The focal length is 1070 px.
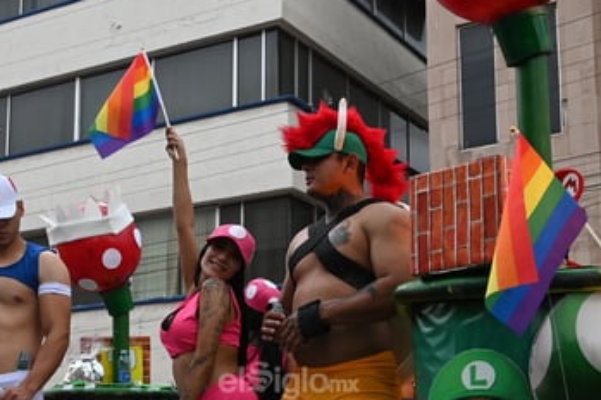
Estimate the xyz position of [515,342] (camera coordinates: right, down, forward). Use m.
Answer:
(0.60, 0.40, 3.04)

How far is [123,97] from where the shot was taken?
18.4ft

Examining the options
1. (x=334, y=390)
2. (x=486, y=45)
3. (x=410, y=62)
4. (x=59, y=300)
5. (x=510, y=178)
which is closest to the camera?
(x=510, y=178)

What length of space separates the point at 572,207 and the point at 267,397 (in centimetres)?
186

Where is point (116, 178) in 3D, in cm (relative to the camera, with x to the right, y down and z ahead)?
(-304, -35, 1763)

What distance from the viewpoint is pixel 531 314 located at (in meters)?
2.60

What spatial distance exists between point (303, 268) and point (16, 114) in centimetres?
1656

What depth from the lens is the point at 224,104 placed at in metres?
17.1

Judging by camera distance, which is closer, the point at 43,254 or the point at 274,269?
the point at 43,254

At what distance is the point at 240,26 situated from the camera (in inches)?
673

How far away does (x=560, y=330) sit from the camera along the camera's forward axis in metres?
2.93

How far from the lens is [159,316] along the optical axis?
16606mm

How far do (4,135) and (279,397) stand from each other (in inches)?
641

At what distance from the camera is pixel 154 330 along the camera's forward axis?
1662 cm

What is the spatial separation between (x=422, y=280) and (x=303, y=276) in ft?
2.14

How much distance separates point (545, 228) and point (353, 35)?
1639cm

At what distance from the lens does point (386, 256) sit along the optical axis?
360cm

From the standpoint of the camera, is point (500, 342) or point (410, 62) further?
point (410, 62)

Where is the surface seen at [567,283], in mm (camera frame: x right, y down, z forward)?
(724, 231, 2986)

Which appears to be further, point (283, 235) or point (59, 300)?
point (283, 235)

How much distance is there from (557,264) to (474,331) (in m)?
0.48

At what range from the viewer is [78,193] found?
17837mm

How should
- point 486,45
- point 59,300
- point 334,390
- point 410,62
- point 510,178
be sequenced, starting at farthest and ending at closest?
point 410,62 > point 486,45 > point 59,300 > point 334,390 > point 510,178
